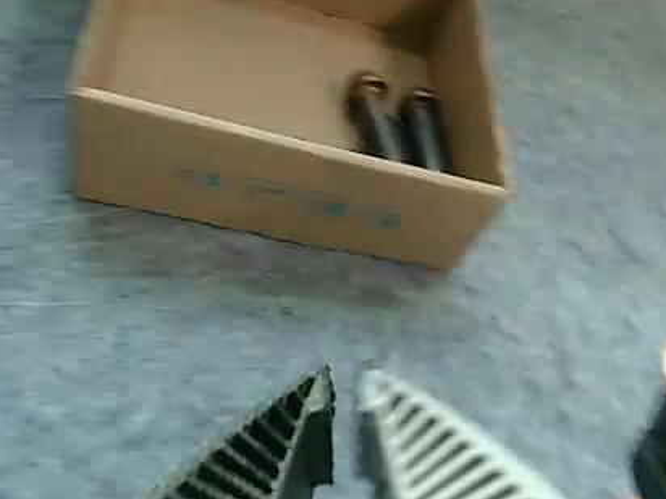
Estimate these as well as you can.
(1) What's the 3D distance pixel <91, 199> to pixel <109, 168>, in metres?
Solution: 0.020 m
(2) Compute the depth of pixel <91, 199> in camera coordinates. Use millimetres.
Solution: 266 mm
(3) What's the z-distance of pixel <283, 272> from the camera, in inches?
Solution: 10.8 in
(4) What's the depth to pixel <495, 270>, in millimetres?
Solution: 307 mm
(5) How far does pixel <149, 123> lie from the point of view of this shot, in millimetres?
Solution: 235 mm
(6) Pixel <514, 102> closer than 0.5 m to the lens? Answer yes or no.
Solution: Yes
